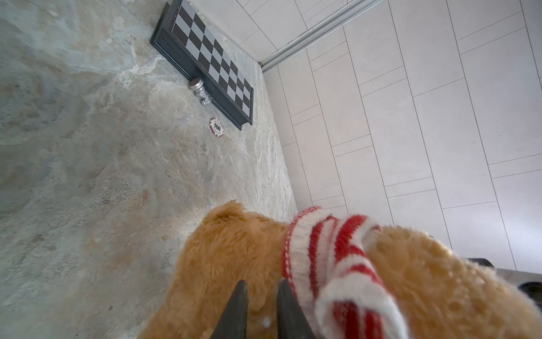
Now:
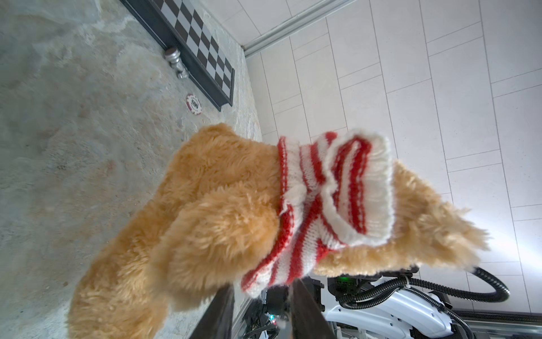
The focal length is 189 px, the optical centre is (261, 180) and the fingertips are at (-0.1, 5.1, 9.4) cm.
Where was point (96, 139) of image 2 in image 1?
[133, 173]
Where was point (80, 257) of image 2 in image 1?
[121, 283]
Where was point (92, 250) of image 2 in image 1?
[131, 275]
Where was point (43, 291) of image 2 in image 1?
[93, 315]
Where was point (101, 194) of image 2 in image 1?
[138, 222]
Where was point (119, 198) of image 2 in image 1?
[153, 225]
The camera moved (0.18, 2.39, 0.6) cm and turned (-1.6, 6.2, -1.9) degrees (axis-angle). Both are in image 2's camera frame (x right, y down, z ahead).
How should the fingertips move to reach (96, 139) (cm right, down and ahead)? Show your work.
Match in image 1: (133, 173)
Lens distortion: small, but non-square pixels can throw off triangulation
Depth: about 23.0 cm
Right of the camera: about -20.1 cm
Down from the camera: about -4.7 cm
Offset = (right, down, depth) - fingertips = (-20.1, -4.7, 23.0) - (-0.1, 5.1, 9.4) = (-20.0, -9.8, 13.6) cm
Would the fingertips close on that exact spot? no
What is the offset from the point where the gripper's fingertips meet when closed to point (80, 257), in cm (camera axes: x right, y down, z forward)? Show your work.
Match in image 1: (121, 283)
Lens distortion: small, but non-square pixels can throw off triangulation
Depth: about 19.7 cm
Right of the camera: about -18.9 cm
Down from the camera: about 7.5 cm
Offset = (right, down, depth) - fingertips = (-18.9, 7.5, 19.7) - (-0.1, 5.1, 9.4) = (-18.8, 2.4, 10.3) cm
Would the fingertips close on that exact spot? no
